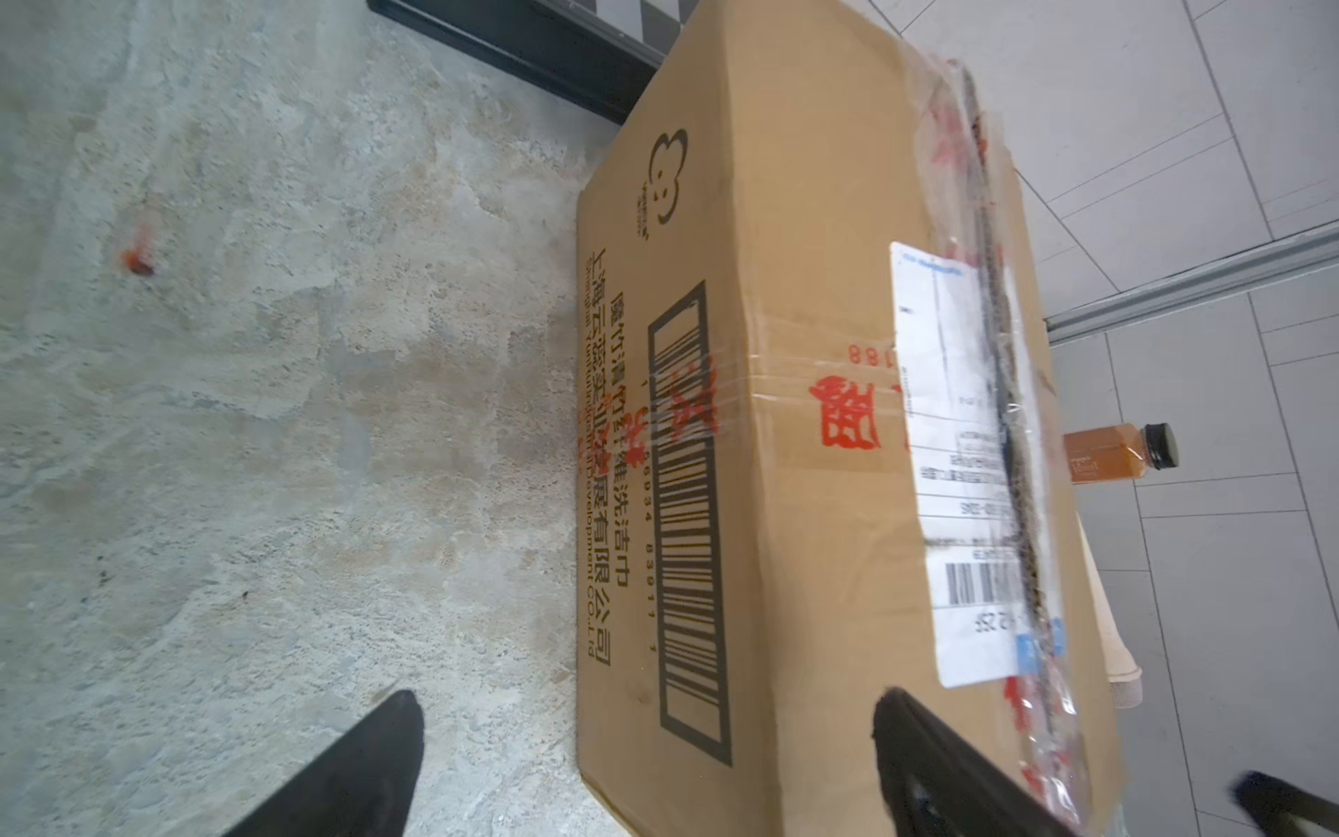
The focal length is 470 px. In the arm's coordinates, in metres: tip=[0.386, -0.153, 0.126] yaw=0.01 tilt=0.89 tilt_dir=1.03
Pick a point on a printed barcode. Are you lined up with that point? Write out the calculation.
Printed barcode: at (690, 620)
Going straight down, the gripper lands at: (483, 649)
Offset right in the picture ≈ 0.032 m
Offset up in the picture ≈ 0.015 m
Picture right, in the arm's axes = (cos(yaw), sin(yaw)) = (cos(0.01), sin(0.01)) = (1.000, 0.010)
Picture up, in the arm's axes = (-sin(yaw), cos(yaw)) = (-0.010, 1.000)
Move = offset right × picture right + offset up × picture up = 0.032 × (1.000, 0.010) + 0.015 × (-0.010, 1.000) = (0.032, 0.015) m
Goal = tip + move = (0.386, -0.153) + (0.032, 0.015) = (0.418, -0.138) m
Length of the move = √(0.032² + 0.015²) = 0.035 m
Lined up (within 0.02 m)? 0.035 ≥ 0.02, so no
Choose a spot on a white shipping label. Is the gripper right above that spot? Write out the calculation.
White shipping label: at (969, 521)
Going straight down, the gripper lands at: (483, 649)
Offset right in the picture ≈ 0.108 m
Offset up in the picture ≈ 0.041 m
Picture right, in the arm's axes = (cos(yaw), sin(yaw)) = (cos(0.01), sin(0.01)) = (1.000, 0.010)
Picture up, in the arm's axes = (-sin(yaw), cos(yaw)) = (-0.010, 1.000)
Move = offset right × picture right + offset up × picture up = 0.108 × (1.000, 0.010) + 0.041 × (-0.010, 1.000) = (0.108, 0.042) m
Goal = tip + move = (0.386, -0.153) + (0.108, 0.042) = (0.494, -0.111) m
Length of the move = √(0.108² + 0.042²) = 0.116 m
Lined up (within 0.02 m)? 0.116 ≥ 0.02, so no
